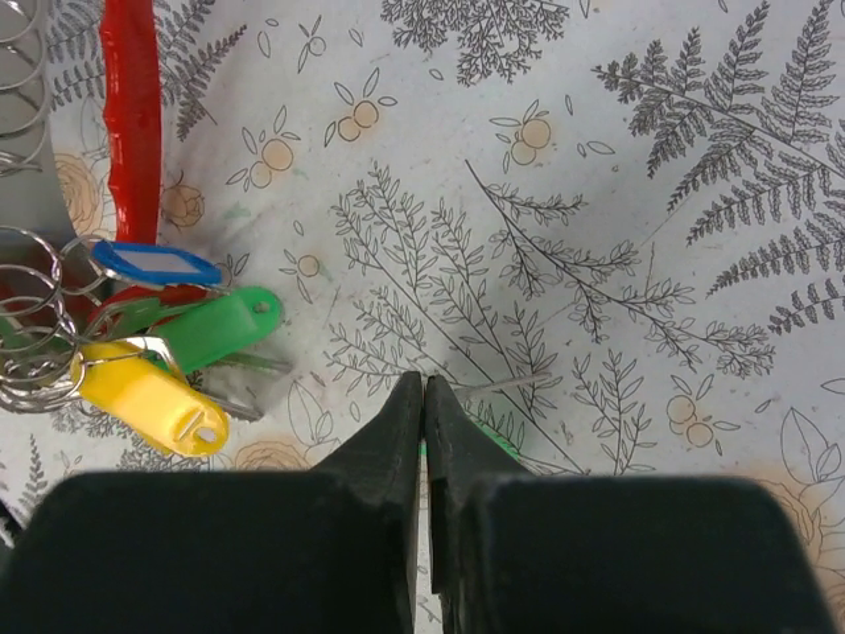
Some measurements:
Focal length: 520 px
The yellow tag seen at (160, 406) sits 15.0 cm from the camera.
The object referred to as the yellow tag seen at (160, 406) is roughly 4.8 cm long.
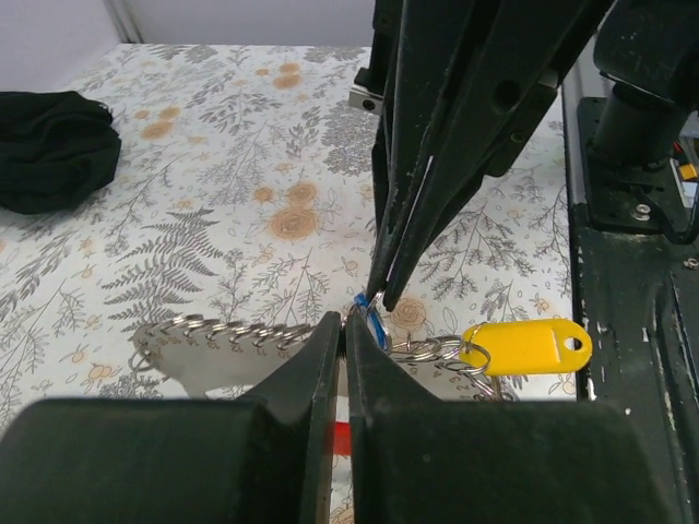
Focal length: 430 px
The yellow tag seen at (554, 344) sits 15.7 cm from the camera.
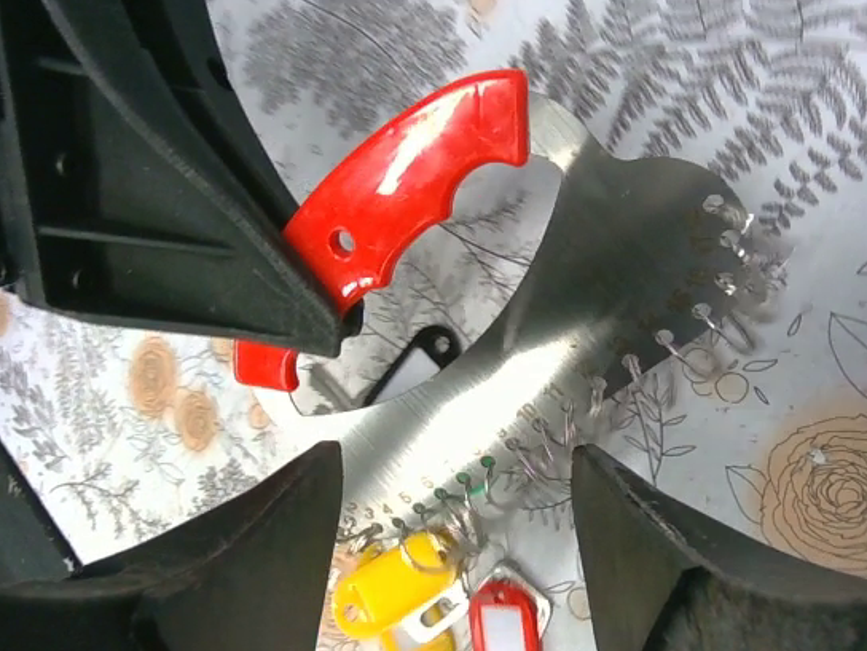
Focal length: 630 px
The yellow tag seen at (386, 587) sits 20.4 cm from the camera.
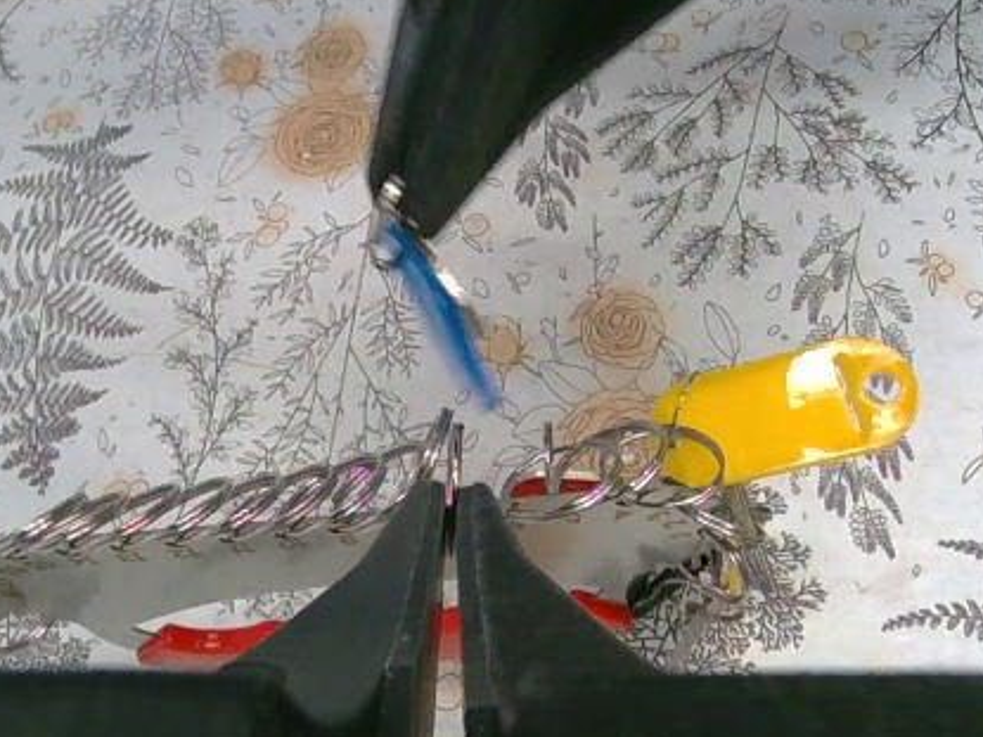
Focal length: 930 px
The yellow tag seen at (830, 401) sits 16.6 cm from the camera.
